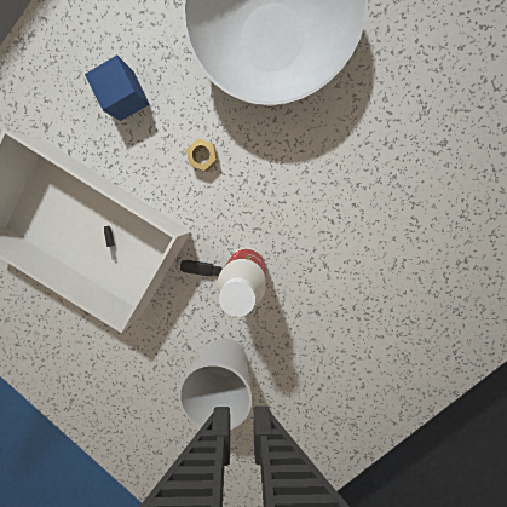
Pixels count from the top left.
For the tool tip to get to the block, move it 13.2 cm to the left, 19.2 cm up and 24.8 cm forward.
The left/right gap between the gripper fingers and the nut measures 5.1 cm to the left.
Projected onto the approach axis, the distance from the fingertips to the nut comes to 26.8 cm.
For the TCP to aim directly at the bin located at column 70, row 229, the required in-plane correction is 22.0 cm to the left and 3.3 cm up.
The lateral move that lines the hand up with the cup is 2.9 cm to the left.
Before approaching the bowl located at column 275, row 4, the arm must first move 4.0 cm to the right and 28.4 cm up.
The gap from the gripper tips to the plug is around 30.8 cm.
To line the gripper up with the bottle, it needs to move 0.1 cm to the left.
